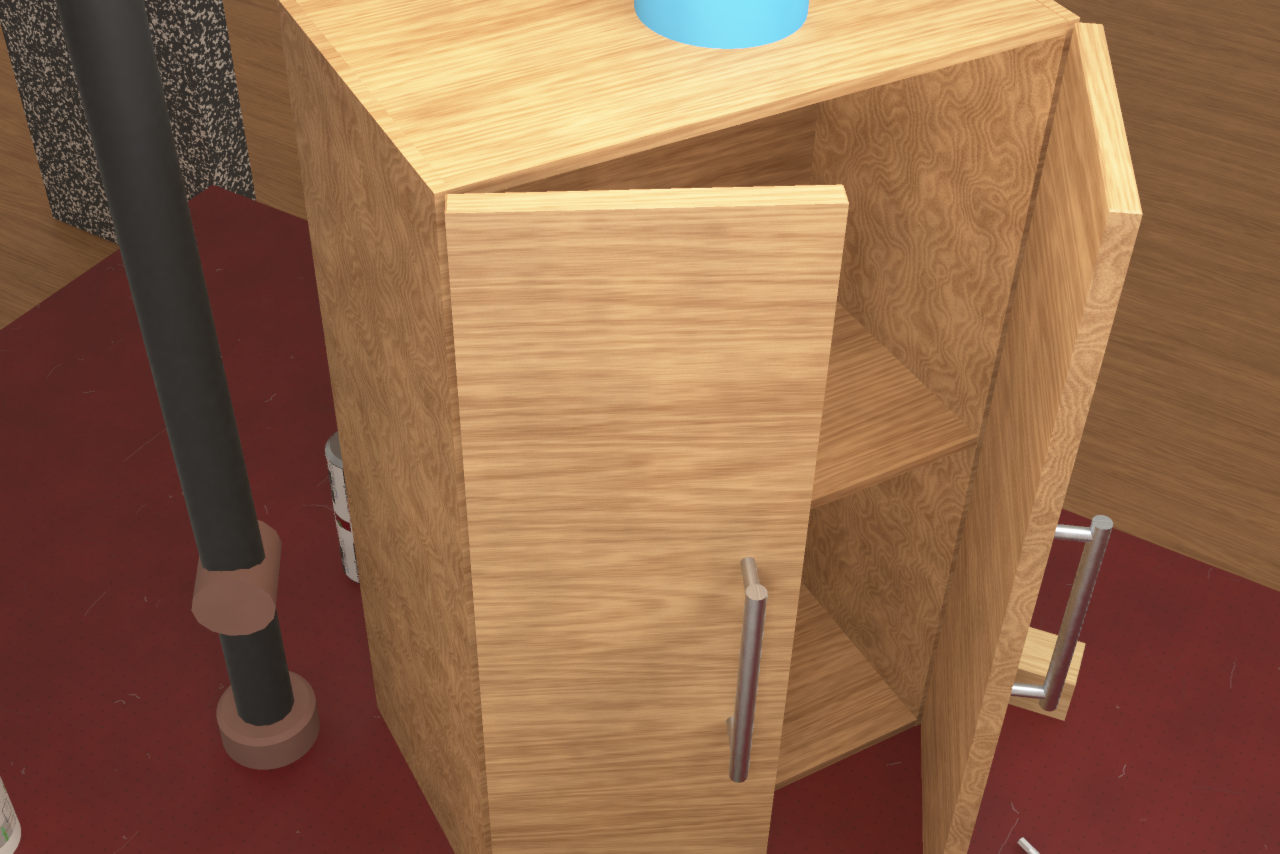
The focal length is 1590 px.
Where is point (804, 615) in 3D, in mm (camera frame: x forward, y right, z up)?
(1246, 129, -148)

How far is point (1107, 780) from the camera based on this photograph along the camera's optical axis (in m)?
1.143

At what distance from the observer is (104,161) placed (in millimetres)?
815

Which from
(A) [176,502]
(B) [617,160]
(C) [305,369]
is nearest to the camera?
(B) [617,160]

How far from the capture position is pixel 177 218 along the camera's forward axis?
33.35 inches

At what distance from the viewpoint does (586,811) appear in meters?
0.950

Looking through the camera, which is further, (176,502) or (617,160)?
(176,502)

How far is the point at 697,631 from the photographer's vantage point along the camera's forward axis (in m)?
0.849

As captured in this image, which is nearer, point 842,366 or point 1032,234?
point 1032,234

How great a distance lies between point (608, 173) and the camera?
97.7 cm

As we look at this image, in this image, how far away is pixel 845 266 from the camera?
3.484 feet

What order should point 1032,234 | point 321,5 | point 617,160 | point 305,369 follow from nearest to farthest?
point 321,5
point 1032,234
point 617,160
point 305,369

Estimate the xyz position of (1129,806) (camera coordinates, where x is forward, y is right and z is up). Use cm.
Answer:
(112.6, 34.8, -27.0)

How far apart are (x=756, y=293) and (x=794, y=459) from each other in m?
0.104

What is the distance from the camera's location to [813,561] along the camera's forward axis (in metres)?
1.242

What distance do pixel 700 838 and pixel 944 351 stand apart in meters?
0.338

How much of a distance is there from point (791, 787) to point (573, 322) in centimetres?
54.3

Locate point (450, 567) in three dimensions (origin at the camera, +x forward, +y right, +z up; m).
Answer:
(0.847, -0.101, -0.075)

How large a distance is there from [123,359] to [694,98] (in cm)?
90.3

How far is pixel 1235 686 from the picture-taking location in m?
1.210

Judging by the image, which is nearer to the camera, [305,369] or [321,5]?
[321,5]

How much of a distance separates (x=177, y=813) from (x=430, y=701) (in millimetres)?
238

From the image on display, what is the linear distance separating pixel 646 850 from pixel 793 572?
257 mm
